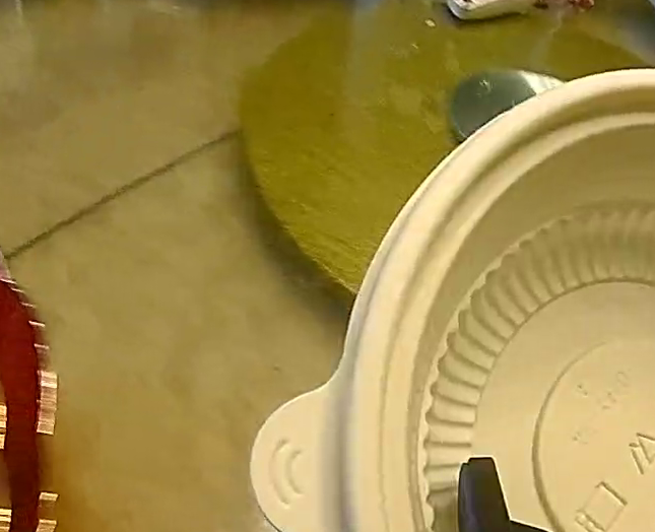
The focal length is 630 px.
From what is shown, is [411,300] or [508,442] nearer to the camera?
[411,300]

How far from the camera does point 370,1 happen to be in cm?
42.3

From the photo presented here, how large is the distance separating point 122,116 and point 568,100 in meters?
0.29

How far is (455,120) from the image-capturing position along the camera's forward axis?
325 mm

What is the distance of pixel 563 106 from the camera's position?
10.6 cm

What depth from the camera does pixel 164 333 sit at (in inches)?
9.81

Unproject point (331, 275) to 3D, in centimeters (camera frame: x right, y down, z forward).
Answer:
(0.2, 0.4, 25.1)

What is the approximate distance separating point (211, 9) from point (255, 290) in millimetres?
268

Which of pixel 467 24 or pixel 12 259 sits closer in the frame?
pixel 12 259

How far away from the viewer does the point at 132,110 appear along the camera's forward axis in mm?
347

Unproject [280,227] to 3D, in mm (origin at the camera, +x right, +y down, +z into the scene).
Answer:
(-22, -18, 293)

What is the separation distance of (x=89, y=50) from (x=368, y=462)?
39.1cm

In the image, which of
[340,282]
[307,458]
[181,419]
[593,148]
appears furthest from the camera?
[340,282]

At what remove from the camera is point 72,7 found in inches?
16.98

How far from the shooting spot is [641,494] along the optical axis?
0.13 m

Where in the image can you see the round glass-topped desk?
[139,280]

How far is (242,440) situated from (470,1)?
0.34 m

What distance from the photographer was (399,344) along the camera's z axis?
0.306ft
